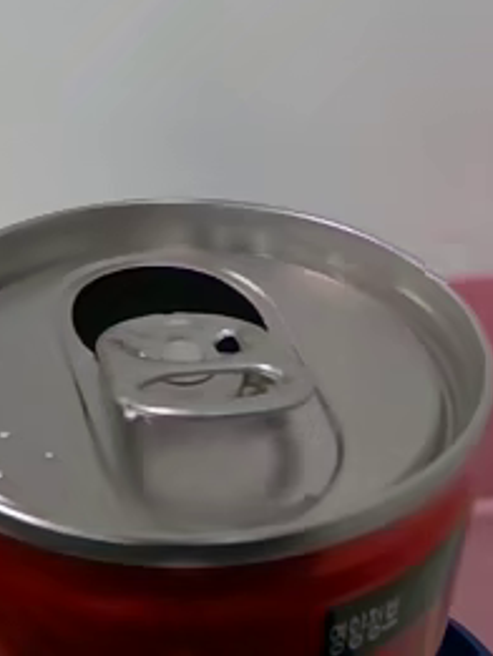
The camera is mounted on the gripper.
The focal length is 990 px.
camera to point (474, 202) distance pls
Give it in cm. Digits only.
40.3
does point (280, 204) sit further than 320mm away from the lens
yes
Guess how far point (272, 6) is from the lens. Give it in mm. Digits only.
428
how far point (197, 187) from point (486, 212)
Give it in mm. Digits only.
161
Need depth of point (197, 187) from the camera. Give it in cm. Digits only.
50.4
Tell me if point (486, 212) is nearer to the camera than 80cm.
yes
